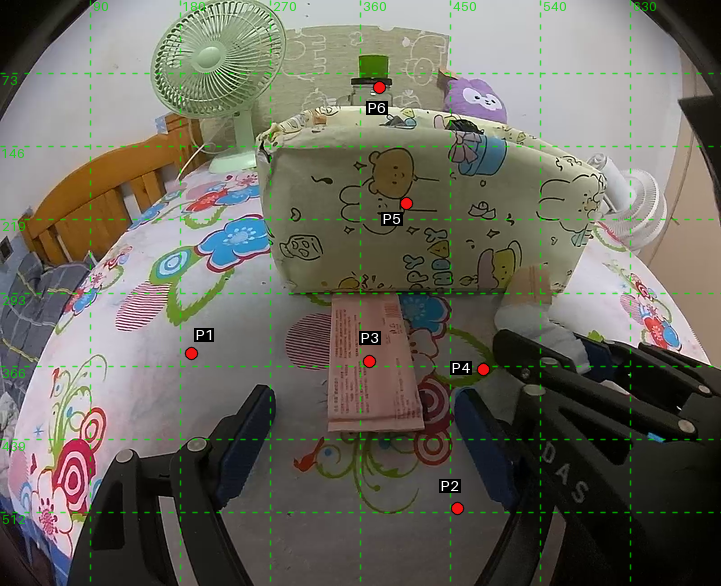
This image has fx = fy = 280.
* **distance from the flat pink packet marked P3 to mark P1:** 10.4 centimetres
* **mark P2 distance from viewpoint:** 8.7 centimetres
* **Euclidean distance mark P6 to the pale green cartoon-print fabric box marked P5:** 40.5 centimetres
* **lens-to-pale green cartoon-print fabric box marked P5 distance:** 12.0 centimetres
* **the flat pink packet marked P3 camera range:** 12.5 centimetres
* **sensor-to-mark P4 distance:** 13.3 centimetres
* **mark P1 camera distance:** 14.0 centimetres
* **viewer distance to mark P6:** 35.1 centimetres
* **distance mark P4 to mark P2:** 7.2 centimetres
